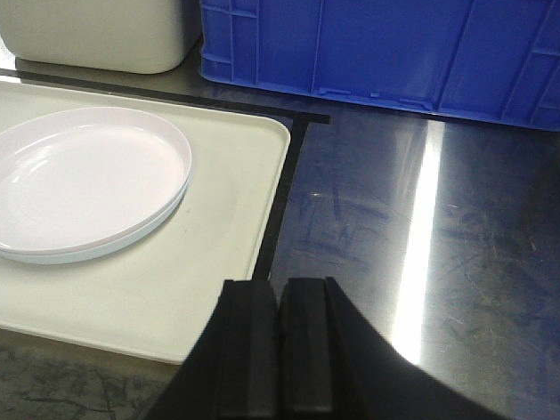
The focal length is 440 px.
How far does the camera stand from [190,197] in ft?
1.225

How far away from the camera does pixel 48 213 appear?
350mm

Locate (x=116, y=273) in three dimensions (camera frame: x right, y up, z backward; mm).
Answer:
(-117, -45, -316)

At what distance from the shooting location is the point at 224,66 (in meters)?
0.495

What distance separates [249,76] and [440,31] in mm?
204

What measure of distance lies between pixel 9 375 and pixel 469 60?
45.6cm

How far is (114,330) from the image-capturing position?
0.285 m

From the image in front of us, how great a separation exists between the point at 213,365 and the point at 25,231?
309 millimetres

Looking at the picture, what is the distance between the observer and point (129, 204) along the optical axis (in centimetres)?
35.8

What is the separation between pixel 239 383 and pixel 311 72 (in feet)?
1.448

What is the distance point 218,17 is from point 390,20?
17.7 cm

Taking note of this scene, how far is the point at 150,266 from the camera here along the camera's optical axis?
0.321 metres

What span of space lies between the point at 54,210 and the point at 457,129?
391 mm

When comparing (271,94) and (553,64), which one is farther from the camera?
(271,94)

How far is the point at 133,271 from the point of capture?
31.7 centimetres

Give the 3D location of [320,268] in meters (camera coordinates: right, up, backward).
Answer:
(0.030, -0.043, -0.329)

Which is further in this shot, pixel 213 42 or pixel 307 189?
pixel 213 42

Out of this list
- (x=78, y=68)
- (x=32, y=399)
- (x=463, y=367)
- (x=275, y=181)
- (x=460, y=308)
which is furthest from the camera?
(x=78, y=68)

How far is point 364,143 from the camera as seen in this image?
1.445ft

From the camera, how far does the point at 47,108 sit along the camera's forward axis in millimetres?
459

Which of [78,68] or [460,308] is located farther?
[78,68]

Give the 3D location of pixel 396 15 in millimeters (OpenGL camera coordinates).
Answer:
(112, 187, -418)

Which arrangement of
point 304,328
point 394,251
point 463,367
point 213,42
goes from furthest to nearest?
point 213,42 > point 394,251 > point 463,367 > point 304,328
